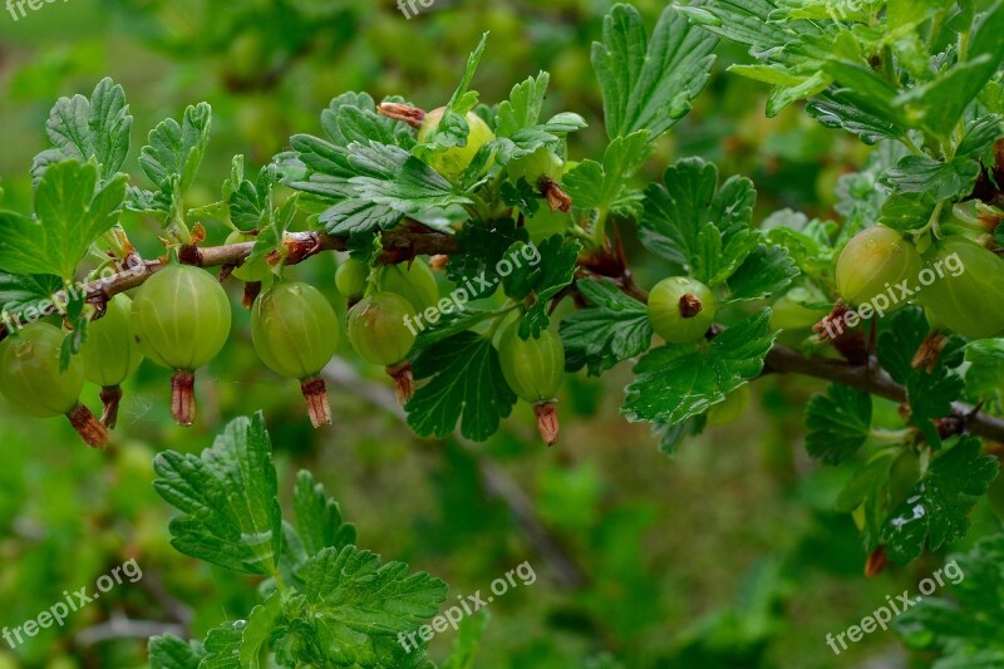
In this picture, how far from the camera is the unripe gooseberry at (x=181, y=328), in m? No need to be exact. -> About 0.23 metres from the camera.
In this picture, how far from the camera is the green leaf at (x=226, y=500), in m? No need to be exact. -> About 0.25 metres from the camera.
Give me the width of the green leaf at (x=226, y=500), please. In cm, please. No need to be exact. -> It measures about 2 centimetres.
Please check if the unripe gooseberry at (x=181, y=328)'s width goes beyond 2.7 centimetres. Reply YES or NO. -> NO
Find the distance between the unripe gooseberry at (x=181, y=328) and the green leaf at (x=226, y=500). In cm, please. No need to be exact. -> approx 4 centimetres
